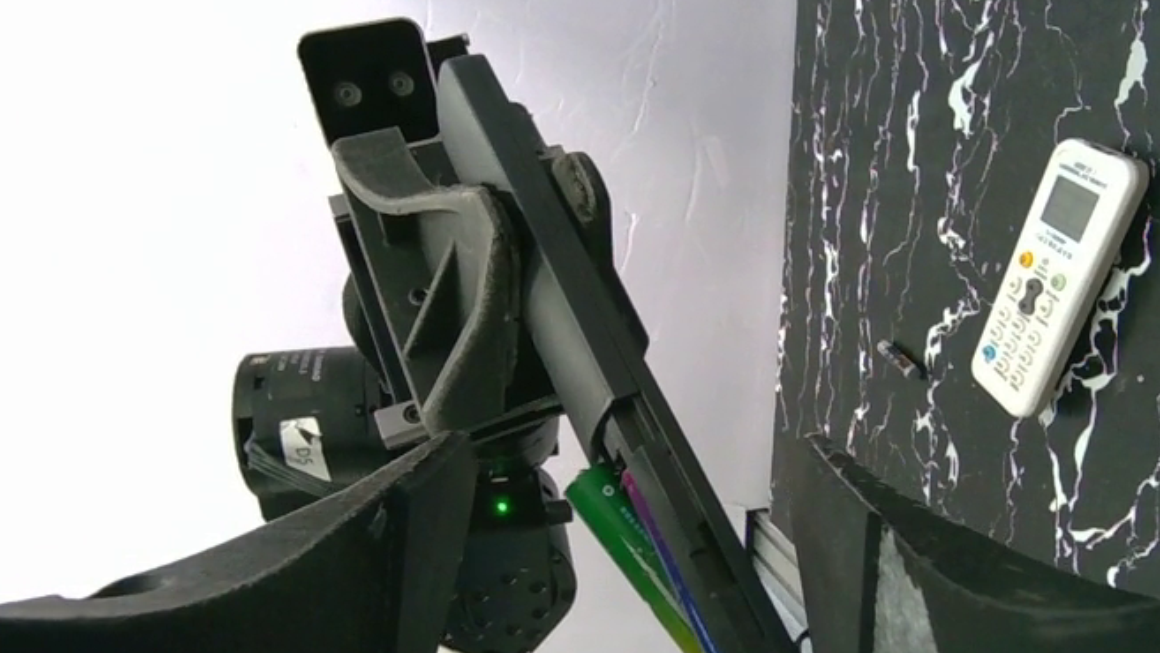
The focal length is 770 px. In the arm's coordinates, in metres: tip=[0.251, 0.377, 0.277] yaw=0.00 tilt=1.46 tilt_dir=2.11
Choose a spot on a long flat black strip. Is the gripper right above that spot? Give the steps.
Long flat black strip: at (535, 228)
Spot straight below the gripper: (626, 449)
Gap right in the image ≈ 0.001 m
Gap up in the image ≈ 0.044 m
Image right, in the arm's axes = (cos(yaw), sin(yaw)) = (cos(0.00), sin(0.00)) = (1.000, 0.000)
Image up, in the arm's axes = (-sin(yaw), cos(yaw)) = (0.000, 1.000)
Move = gap right * image right + gap up * image up = 0.001 * (1.000, 0.000) + 0.044 * (0.000, 1.000) = (0.001, 0.044) m
Target = tip + move = (0.251, 0.377) + (0.001, 0.044) = (0.252, 0.421) m
Distance to move = sqrt(0.001^2 + 0.044^2) = 0.044 m
Lined up (within 0.02 m)? 0.044 >= 0.02, so no
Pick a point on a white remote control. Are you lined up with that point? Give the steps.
White remote control: at (1062, 274)
Spot straight below the gripper: (626, 449)
Gap right in the image ≈ -0.143 m (measured parallel to the ground, though from here the point appears right of the landing spot)
Gap up in the image ≈ 0.086 m
Image right, in the arm's axes = (cos(yaw), sin(yaw)) = (cos(0.00), sin(0.00)) = (1.000, 0.000)
Image up, in the arm's axes = (-sin(yaw), cos(yaw)) = (0.000, 1.000)
Move = gap right * image right + gap up * image up = -0.143 * (1.000, 0.000) + 0.086 * (0.000, 1.000) = (-0.143, 0.086) m
Target = tip + move = (0.251, 0.377) + (-0.143, 0.086) = (0.108, 0.463) m
Distance to move = sqrt((-0.143)^2 + 0.086^2) = 0.167 m
Lined up (within 0.02 m)? 0.167 >= 0.02, so no
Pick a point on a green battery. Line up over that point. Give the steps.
Green battery: at (624, 537)
Spot straight below the gripper: (626, 449)
Gap right in the image ≈ 0.005 m
Gap up in the image ≈ -0.016 m
Image right, in the arm's axes = (cos(yaw), sin(yaw)) = (cos(0.00), sin(0.00)) = (1.000, 0.000)
Image up, in the arm's axes = (-sin(yaw), cos(yaw)) = (0.000, 1.000)
Move = gap right * image right + gap up * image up = 0.005 * (1.000, 0.000) + (-0.016) * (0.000, 1.000) = (0.005, -0.016) m
Target = tip + move = (0.251, 0.377) + (0.005, -0.016) = (0.256, 0.361) m
Distance to move = sqrt(0.005^2 + (-0.016)^2) = 0.017 m
Already lined up (within 0.02 m)? 0.017 < 0.02, so yes
